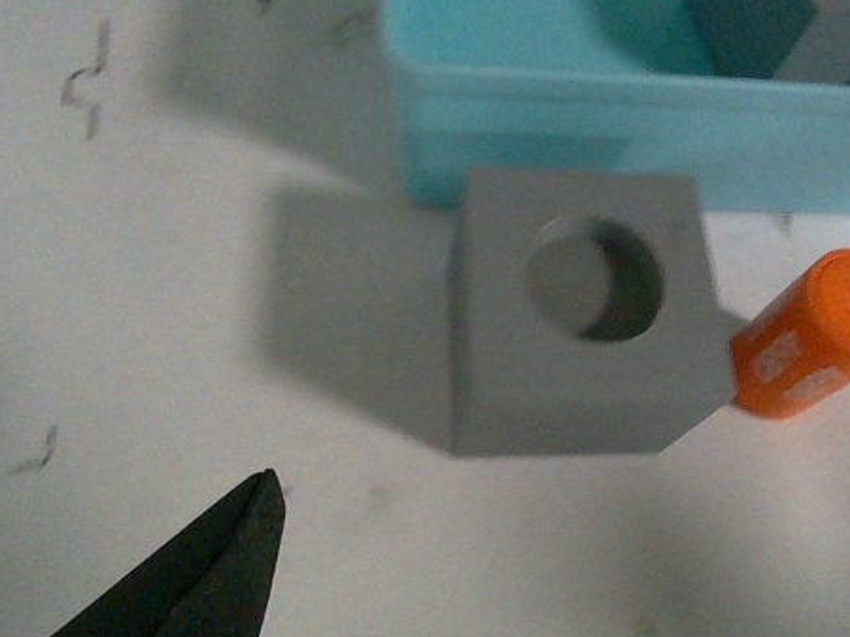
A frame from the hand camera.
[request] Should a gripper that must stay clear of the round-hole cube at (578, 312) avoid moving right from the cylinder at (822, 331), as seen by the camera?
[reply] no
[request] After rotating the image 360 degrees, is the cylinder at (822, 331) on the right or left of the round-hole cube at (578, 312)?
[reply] right
